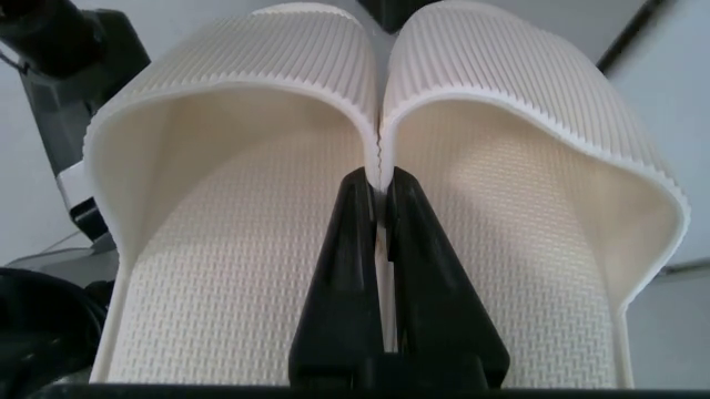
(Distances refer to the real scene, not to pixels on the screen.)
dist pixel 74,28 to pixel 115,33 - 4.7 cm
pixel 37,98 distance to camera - 42.1 cm
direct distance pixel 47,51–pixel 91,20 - 6.1 cm
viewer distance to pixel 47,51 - 39.3 cm
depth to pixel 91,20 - 41.8 cm
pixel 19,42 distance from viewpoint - 37.2 cm
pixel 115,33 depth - 43.9 cm
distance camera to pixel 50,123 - 42.2 cm
